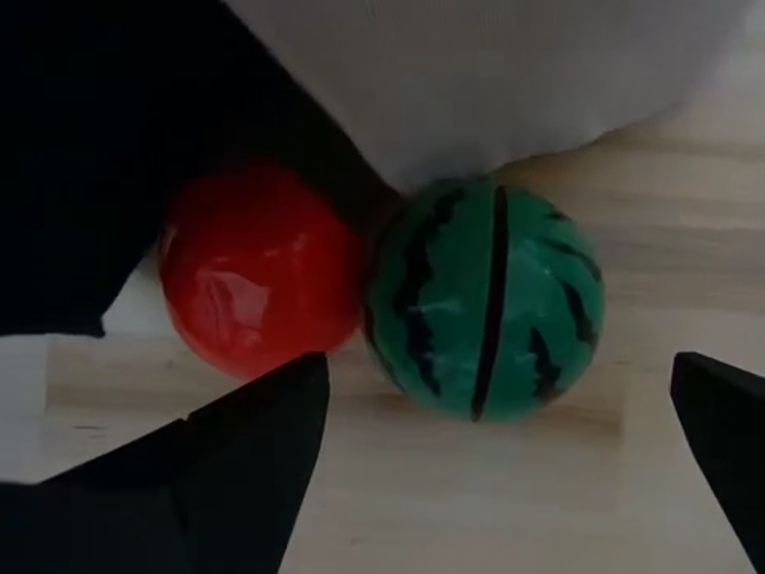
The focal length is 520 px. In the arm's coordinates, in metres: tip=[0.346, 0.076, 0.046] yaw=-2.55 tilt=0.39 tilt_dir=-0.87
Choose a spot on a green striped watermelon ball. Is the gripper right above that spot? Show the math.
Green striped watermelon ball: at (482, 300)
Spot straight below the gripper: (503, 382)
Gap right in the image ≈ -0.005 m
Gap up in the image ≈ 0.016 m
Image right, in the arm's axes = (cos(yaw), sin(yaw)) = (cos(-2.55), sin(-2.55)) = (-0.830, -0.558)
Image up, in the arm's axes = (-sin(yaw), cos(yaw)) = (0.558, -0.830)
Move = gap right × image right + gap up × image up = -0.005 × (-0.830, -0.558) + 0.016 × (0.558, -0.830) = (0.013, -0.010) m
Target = tip + move = (0.346, 0.076) + (0.013, -0.010) = (0.359, 0.066) m
Length of the move = √(0.013² + (-0.010)²) = 0.016 m
Lined up (within 0.02 m)? 0.016 < 0.02, so yes
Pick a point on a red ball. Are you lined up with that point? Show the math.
Red ball: at (254, 262)
Spot straight below the gripper: (503, 382)
Gap right in the image ≈ -0.055 m
Gap up in the image ≈ 0.025 m
Image right, in the arm's axes = (cos(yaw), sin(yaw)) = (cos(-2.55), sin(-2.55)) = (-0.830, -0.558)
Image up, in the arm's axes = (-sin(yaw), cos(yaw)) = (0.558, -0.830)
Move = gap right × image right + gap up × image up = -0.055 × (-0.830, -0.558) + 0.025 × (0.558, -0.830) = (0.060, 0.010) m
Target = tip + move = (0.346, 0.076) + (0.060, 0.010) = (0.406, 0.086) m
Length of the move = √(0.060² + 0.010²) = 0.061 m
Lined up (within 0.02 m)? 0.061 ≥ 0.02, so no
